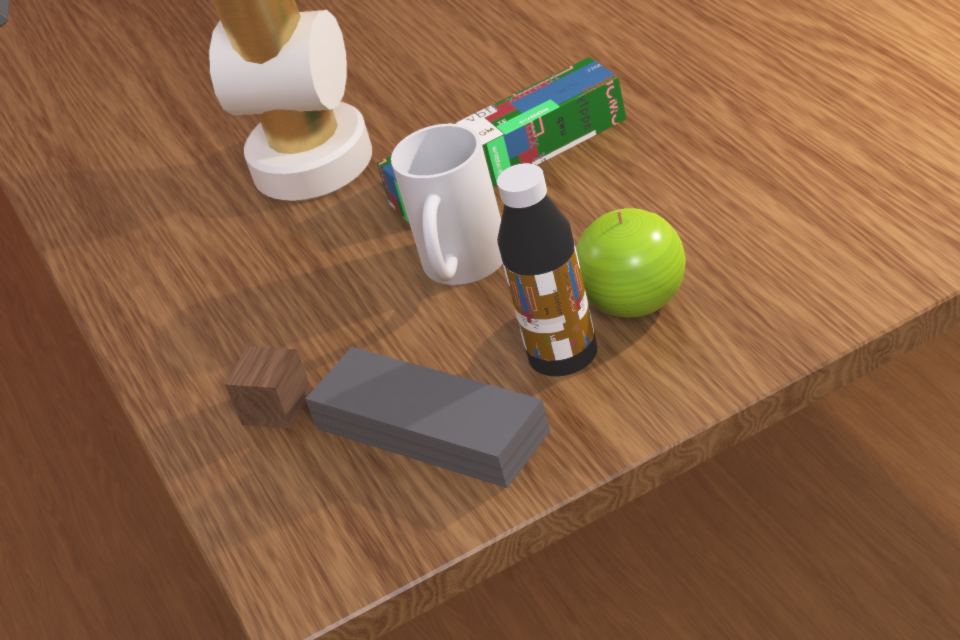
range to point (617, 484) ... 1.11 metres
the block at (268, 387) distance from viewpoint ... 1.18 metres
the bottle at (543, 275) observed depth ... 1.13 metres
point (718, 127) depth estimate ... 1.37 metres
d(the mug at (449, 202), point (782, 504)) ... 1.00 metres
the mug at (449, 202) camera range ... 1.24 metres
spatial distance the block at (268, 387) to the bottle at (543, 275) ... 0.21 metres
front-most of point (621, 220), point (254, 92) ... point (621, 220)
